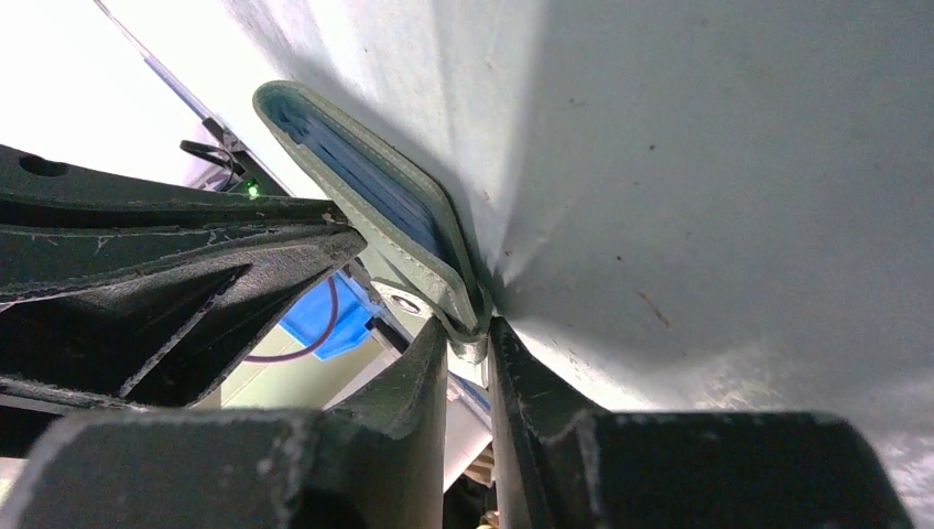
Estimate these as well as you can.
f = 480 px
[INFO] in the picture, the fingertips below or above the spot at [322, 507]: above
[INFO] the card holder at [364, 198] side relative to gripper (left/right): left
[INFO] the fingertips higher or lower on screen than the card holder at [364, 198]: lower
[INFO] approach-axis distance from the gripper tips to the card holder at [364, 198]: 0.2 in
